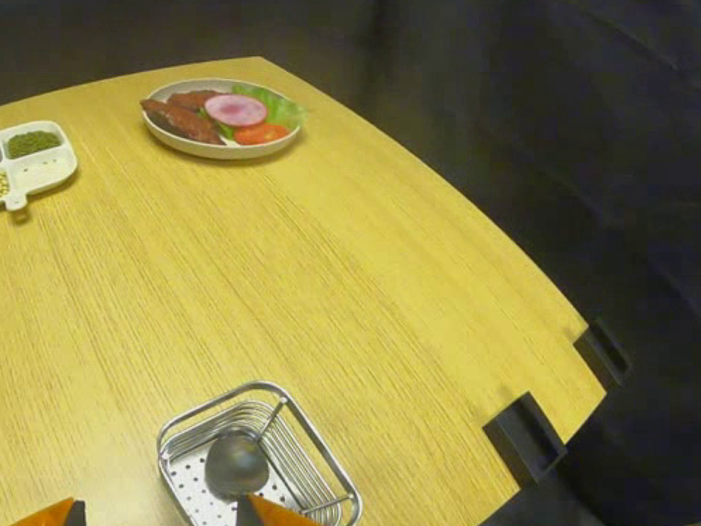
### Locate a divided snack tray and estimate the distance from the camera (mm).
(6, 164), 384 millimeters

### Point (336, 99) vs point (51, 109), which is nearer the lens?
Point (51, 109).

